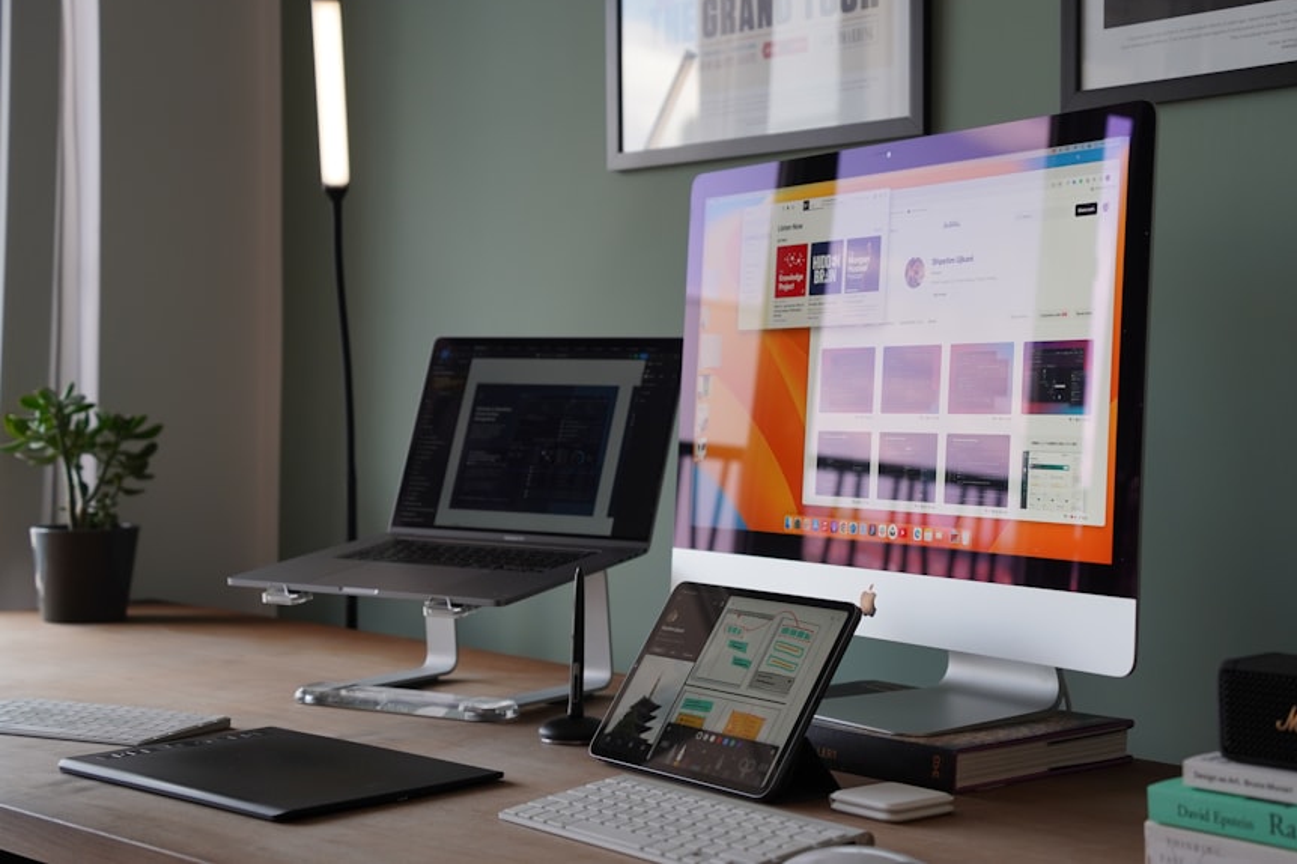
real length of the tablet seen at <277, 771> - 34 centimeters.
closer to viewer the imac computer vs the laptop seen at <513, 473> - The imac computer.
